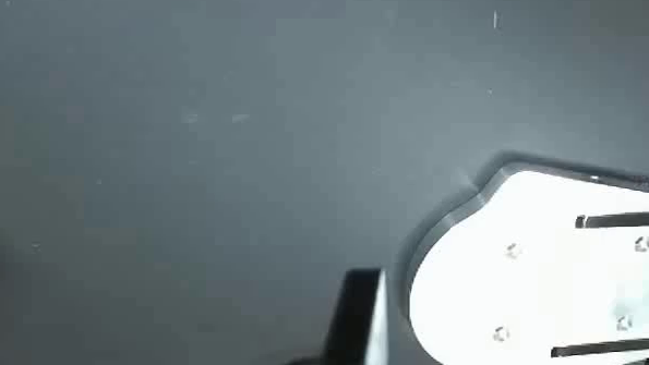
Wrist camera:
Prompt: Determine whether the surface at 245,72 is positioned at a distance of less than 200 millimetres from the camera.
Response: No.

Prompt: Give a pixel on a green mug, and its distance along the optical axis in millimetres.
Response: No green mug in view.

Prompt: Depth to the surface at 392,190, please. In millimetres, please. Number only.
Response: 530

Prompt: Is a silver metal plate in the frame?
Response: Yes.

